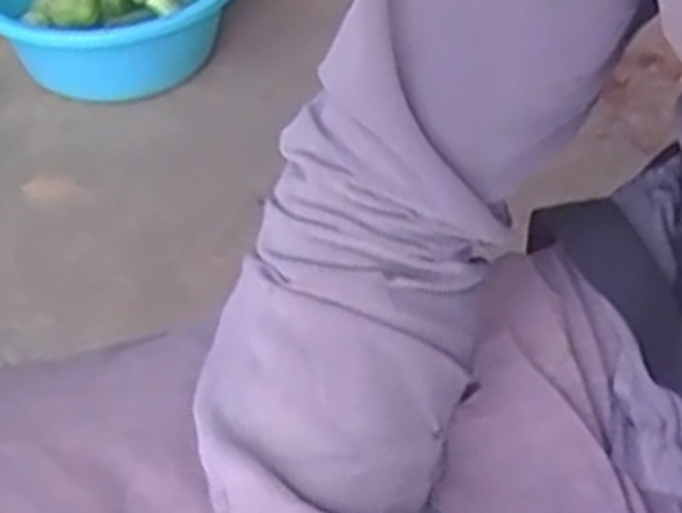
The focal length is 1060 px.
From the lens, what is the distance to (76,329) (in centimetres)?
112.3

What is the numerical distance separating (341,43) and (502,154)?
0.250 ft

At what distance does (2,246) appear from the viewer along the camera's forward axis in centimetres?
116.0

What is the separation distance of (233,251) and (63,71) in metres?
0.31

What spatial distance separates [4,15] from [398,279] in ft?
3.40

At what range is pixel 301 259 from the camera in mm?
394

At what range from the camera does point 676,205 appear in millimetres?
494

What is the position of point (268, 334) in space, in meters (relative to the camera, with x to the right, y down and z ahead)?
(-0.027, 0.029, 0.394)

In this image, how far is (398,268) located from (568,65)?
0.10 m

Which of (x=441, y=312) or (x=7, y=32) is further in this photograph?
(x=7, y=32)

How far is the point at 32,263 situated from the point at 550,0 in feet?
3.02

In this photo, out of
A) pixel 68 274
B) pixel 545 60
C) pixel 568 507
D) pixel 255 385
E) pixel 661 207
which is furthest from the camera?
pixel 68 274

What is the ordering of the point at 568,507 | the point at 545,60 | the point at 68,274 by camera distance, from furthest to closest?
the point at 68,274, the point at 568,507, the point at 545,60

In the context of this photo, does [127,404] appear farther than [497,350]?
No

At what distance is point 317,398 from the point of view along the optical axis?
37.1 centimetres

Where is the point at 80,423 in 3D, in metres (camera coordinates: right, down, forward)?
(-0.100, 0.064, 0.400)

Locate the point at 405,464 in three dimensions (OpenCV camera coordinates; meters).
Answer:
(0.023, 0.074, 0.376)

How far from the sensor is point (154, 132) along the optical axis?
4.355ft

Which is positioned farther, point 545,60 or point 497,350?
point 497,350

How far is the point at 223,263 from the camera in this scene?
120.4 centimetres

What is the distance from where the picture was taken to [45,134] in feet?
4.26

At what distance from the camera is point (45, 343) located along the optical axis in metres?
1.09

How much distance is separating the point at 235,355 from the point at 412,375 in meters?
0.07
